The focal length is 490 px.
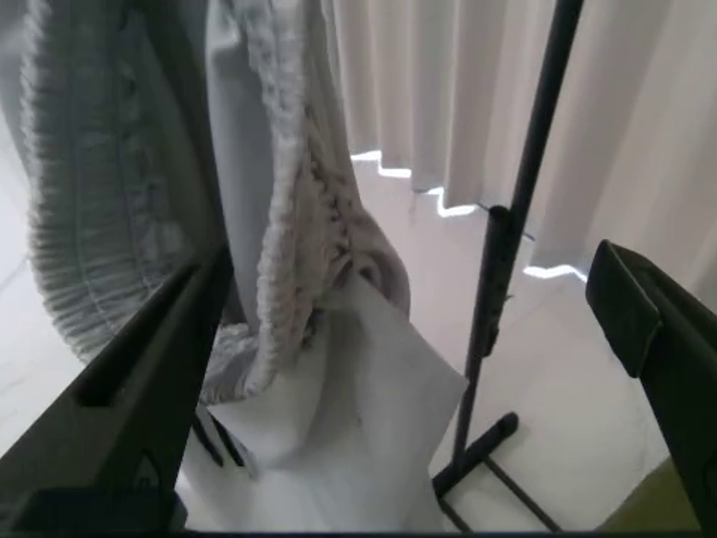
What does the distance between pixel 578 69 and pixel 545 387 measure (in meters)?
0.793

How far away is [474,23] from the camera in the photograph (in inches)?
51.26

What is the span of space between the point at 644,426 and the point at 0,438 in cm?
164.9

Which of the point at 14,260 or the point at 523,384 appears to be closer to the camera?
the point at 523,384

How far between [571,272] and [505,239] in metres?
1.030

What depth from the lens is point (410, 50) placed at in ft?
5.009

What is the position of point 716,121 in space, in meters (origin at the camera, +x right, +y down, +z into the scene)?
(0.746, -0.307, 0.967)

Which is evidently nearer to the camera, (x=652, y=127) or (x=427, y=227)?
(x=652, y=127)

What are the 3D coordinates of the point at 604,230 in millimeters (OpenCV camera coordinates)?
(704, -109, 1351)

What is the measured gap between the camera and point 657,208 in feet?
3.824

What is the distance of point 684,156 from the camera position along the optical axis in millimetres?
1051

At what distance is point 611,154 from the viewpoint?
4.003ft

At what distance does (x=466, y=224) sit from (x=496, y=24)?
651 millimetres

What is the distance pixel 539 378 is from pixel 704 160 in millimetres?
639

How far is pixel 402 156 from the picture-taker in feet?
6.176

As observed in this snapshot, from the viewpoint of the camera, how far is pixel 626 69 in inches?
42.02

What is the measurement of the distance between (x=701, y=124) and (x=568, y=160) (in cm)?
31.4

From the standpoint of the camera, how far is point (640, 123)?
1.124 meters

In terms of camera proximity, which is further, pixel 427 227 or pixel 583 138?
pixel 427 227

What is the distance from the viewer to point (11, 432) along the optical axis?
51.36 inches

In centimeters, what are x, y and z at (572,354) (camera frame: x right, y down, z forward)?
(58.5, 23.4, 129.1)
